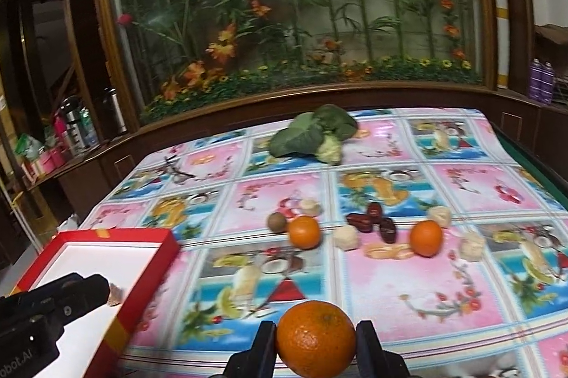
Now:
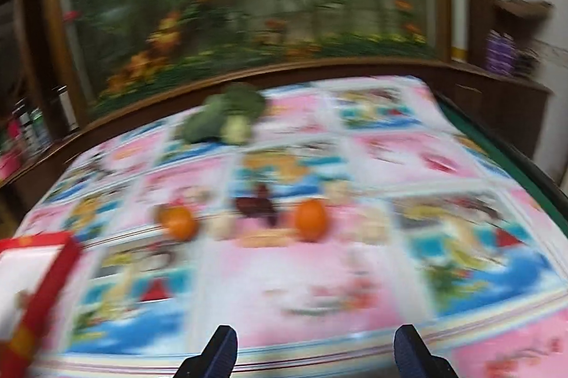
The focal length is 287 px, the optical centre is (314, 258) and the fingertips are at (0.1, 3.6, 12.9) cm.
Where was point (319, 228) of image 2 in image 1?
[435, 246]
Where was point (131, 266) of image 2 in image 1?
[248, 268]
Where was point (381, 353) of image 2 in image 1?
[492, 343]
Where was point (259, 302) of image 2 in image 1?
[392, 304]
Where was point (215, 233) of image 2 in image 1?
[340, 243]
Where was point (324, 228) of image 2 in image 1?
[439, 246]
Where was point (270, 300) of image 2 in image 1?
[401, 303]
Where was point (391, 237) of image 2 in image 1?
[484, 256]
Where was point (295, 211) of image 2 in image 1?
[408, 230]
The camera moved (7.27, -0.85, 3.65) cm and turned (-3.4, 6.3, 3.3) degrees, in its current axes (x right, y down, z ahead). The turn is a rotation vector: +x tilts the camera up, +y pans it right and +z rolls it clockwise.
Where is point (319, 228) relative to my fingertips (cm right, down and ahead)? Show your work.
In image 1: (435, 246)
Lens distortion: too large to triangulate
Depth by eye ~ 19.8 cm
Right of the camera = (x - centre x) * depth / focal length = (319 - 314) * 19.8 / 287 = 0.3 cm
Down from the camera = (y - centre y) * depth / focal length = (228 - 258) * 19.8 / 287 = -2.1 cm
Offset = (right, down, depth) - fingertips = (0.3, -2.1, 19.8) - (0.1, 3.6, 12.9) = (0.2, -5.7, 6.9) cm
If I closed now, would that point be between the fingertips? no
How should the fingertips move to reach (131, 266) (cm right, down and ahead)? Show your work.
In image 1: (248, 268)
Lens distortion: too large to triangulate
Depth by eye ~ 21.3 cm
Right of the camera ~ -15.9 cm
Down from the camera ~ 0.7 cm
Offset = (right, down, depth) - fingertips = (-15.9, 0.7, 21.3) - (0.1, 3.6, 12.9) = (-16.0, -2.9, 8.4) cm
If I closed now, would that point be between the fingertips? no
